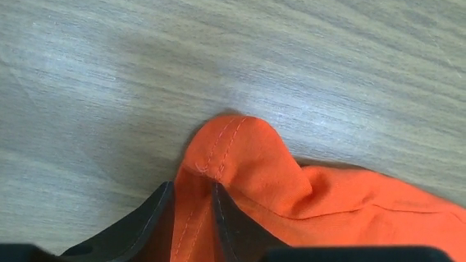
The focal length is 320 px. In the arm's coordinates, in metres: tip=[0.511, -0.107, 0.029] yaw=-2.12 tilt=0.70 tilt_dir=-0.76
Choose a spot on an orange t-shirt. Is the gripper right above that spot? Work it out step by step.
Orange t-shirt: at (224, 153)
Spot straight below the gripper: (189, 184)
Error right in the picture ≈ 0.017 m
Error up in the picture ≈ 0.015 m
Picture right, in the arm's axes = (cos(yaw), sin(yaw)) = (cos(-2.12), sin(-2.12)) = (-0.522, -0.853)
Picture up, in the arm's axes = (-sin(yaw), cos(yaw)) = (0.853, -0.522)
Move = error right * picture right + error up * picture up = 0.017 * (-0.522, -0.853) + 0.015 * (0.853, -0.522) = (0.004, -0.022) m
Target = tip + move = (0.511, -0.107) + (0.004, -0.022) = (0.515, -0.129) m
Length of the move = sqrt(0.004^2 + (-0.022)^2) = 0.022 m
Lined up (within 0.02 m)? 0.022 >= 0.02, so no
